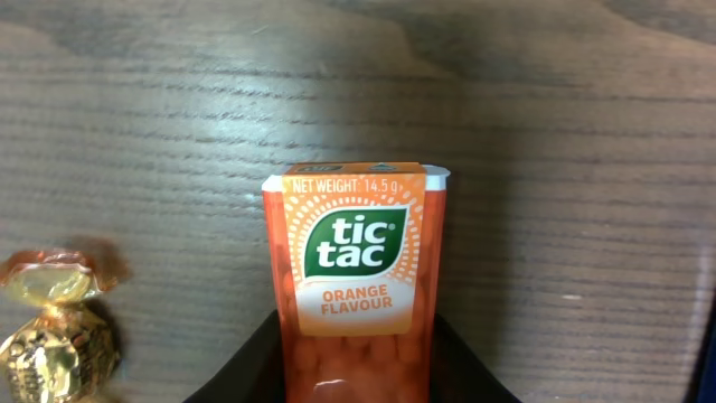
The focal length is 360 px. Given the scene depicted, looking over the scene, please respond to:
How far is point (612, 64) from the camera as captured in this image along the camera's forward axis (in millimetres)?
82

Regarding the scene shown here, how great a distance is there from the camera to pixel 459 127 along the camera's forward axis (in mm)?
85

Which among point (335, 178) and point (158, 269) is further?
point (158, 269)

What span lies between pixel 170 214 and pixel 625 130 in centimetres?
11.2

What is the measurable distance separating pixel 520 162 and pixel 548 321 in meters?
0.04

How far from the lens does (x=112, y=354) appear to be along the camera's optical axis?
0.319ft

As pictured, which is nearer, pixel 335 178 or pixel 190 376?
pixel 335 178

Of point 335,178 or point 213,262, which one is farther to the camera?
point 213,262

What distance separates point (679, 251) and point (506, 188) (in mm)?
49

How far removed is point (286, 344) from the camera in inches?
2.94

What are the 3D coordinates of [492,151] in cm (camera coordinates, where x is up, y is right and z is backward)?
(1.2, 3.4, -8.7)

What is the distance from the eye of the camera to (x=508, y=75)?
3.25 inches

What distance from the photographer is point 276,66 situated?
0.08m

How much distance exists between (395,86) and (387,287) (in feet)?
0.15

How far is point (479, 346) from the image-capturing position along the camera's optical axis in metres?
0.10

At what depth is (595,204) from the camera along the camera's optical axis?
0.09m

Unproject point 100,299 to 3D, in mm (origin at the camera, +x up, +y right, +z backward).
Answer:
(-26, -66, -95)
